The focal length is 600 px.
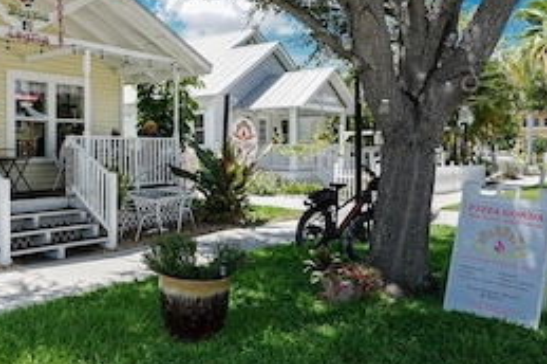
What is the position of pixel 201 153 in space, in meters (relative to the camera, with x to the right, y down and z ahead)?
(-1.57, -0.60, 12.64)

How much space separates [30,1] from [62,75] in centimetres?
235

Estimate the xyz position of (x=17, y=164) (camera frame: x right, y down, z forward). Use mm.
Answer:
(-4724, -324, 10336)

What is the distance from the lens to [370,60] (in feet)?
21.4

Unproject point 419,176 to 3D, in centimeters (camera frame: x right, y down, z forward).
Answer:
(140, -6, 655)

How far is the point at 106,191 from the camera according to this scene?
9.23m

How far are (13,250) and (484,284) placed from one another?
19.2ft

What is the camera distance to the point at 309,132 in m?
27.9

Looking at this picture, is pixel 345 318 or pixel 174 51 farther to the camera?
pixel 174 51

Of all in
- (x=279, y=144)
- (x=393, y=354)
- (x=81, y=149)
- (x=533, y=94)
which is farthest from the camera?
(x=533, y=94)

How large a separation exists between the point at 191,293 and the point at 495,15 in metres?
4.08

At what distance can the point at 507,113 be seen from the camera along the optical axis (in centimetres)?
3442

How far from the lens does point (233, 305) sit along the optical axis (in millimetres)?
6019

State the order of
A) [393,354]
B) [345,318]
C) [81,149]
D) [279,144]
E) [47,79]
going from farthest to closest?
[279,144]
[47,79]
[81,149]
[345,318]
[393,354]

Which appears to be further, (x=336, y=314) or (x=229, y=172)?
(x=229, y=172)

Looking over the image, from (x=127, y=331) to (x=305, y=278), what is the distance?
270 centimetres

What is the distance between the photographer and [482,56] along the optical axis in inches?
252

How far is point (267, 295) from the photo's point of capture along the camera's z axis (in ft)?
21.3

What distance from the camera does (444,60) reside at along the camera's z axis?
6.46 meters

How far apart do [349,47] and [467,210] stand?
7.33 feet

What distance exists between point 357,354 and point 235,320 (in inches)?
46.2

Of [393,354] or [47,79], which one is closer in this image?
[393,354]

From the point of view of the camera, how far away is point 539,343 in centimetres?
547
